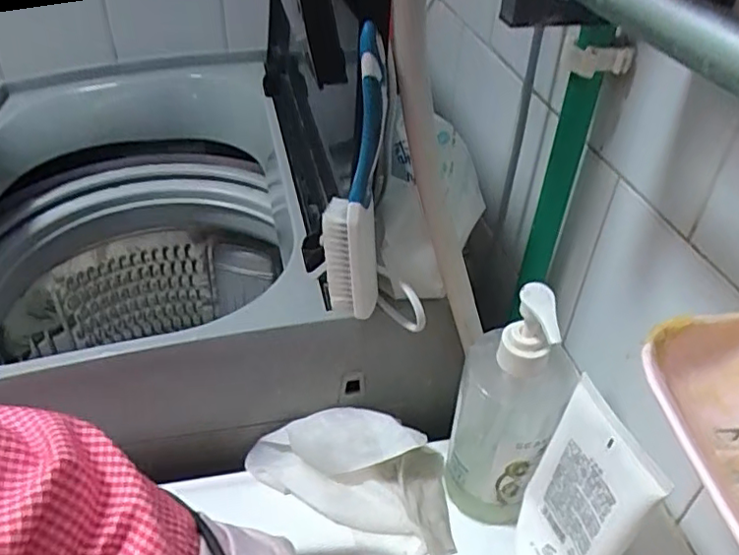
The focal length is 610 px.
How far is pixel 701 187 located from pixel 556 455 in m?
0.18

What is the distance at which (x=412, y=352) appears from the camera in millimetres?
490

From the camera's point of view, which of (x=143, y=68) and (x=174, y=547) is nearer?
(x=174, y=547)

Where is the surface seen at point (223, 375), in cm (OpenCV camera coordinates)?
(-11.3, 7.6, 47.1)

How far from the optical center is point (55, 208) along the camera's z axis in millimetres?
729

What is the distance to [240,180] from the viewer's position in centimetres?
83.4

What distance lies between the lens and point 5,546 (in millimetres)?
216

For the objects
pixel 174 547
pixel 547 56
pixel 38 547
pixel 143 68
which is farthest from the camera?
pixel 143 68

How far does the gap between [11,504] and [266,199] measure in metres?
0.65

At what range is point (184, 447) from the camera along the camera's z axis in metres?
0.50

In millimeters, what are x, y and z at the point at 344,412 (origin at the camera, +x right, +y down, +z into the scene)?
(-20, 111, 500)

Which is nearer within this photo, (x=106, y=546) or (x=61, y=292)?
(x=106, y=546)

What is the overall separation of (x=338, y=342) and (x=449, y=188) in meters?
0.15

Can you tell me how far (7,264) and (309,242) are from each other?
450mm

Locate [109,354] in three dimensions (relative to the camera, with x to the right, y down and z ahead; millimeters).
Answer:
(-185, 55, 433)

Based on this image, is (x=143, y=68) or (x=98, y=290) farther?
(x=98, y=290)

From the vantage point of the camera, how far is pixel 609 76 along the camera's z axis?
373 mm

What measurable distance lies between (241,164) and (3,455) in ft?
2.11

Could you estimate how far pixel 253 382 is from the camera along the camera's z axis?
48.2cm

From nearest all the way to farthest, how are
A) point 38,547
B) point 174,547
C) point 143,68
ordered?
1. point 38,547
2. point 174,547
3. point 143,68

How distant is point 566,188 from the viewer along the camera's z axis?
0.44 meters

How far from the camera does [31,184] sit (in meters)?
0.72

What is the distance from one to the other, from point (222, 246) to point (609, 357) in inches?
25.57
